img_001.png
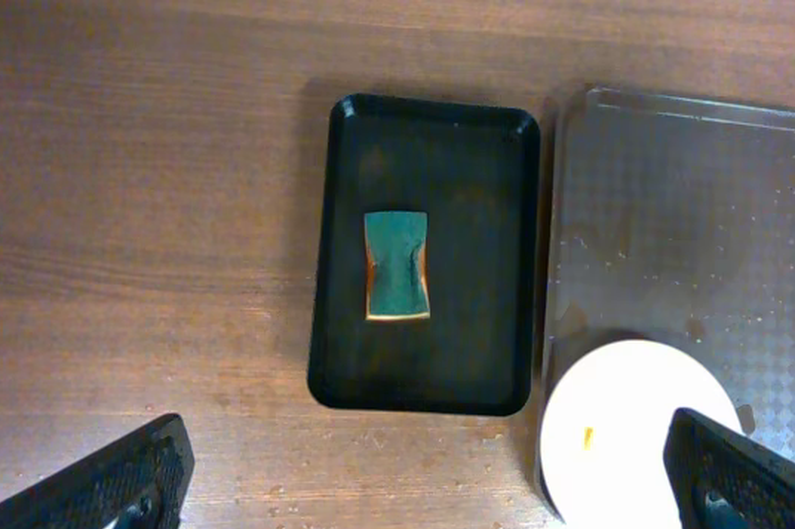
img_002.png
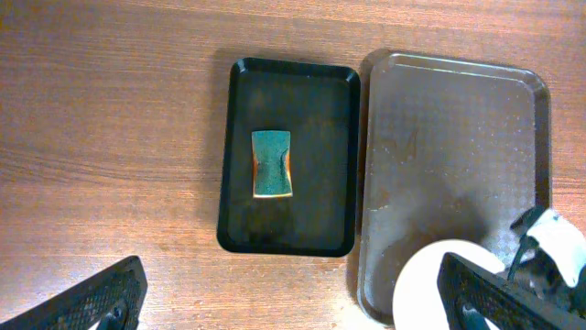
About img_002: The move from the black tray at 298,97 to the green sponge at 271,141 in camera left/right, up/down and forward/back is 38 millimeters left, 71 millimeters down and 38 millimeters back.
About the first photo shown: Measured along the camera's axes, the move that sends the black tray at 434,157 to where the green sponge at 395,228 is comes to 35 millimeters left, 71 millimeters down and 39 millimeters back.
